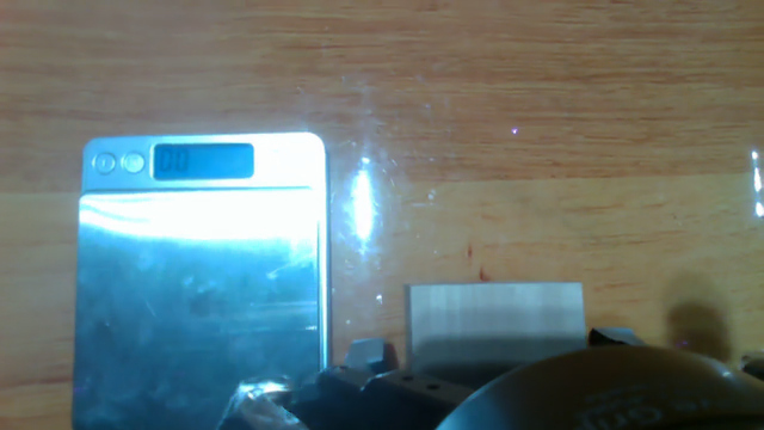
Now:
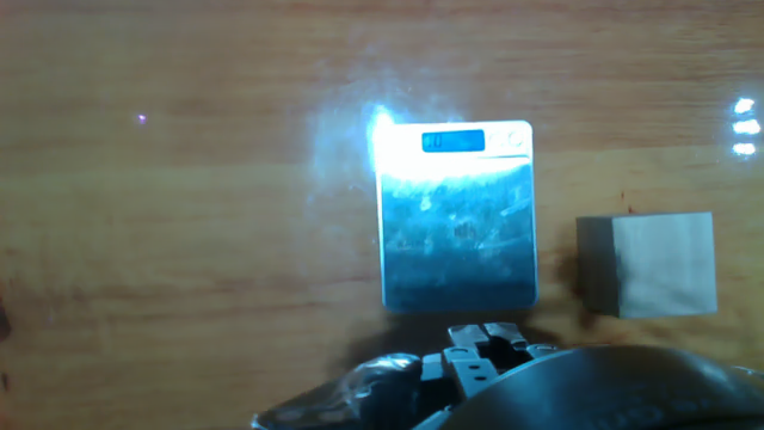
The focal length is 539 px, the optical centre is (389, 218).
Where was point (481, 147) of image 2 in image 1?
[248, 171]
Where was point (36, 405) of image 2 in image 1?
out of view
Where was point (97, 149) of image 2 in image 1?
out of view
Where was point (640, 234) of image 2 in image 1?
[457, 312]
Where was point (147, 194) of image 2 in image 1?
out of view
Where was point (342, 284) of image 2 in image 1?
[19, 387]
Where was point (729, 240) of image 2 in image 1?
[641, 327]
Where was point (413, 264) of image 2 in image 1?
[120, 358]
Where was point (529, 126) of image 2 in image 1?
[319, 140]
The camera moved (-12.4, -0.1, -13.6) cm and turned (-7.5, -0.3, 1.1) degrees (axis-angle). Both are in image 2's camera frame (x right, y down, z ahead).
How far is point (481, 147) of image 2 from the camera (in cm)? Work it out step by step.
Match in image 1: (248, 171)
Lens distortion: small
With the camera's turn undone = (248, 171) rotated by (7.5, 0.3, -1.1) degrees = (247, 102)
Disparity in x = 247 - 481 = -234 px
Pixels from centre = 247 - 389 = -142 px
Depth = (focal length × move right - pixels from centre × move ahead) / disparity = (539 × (-12.4) - (-142) × (-13.6)) / (-234) = (-6683.6 - 1931.2) / (-234) = -8614.8 / (-234) = 36.8 cm
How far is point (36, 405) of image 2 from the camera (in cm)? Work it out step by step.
Match in image 1: out of view, so can't triangulate
Depth by eye ≈ 37.8 cm
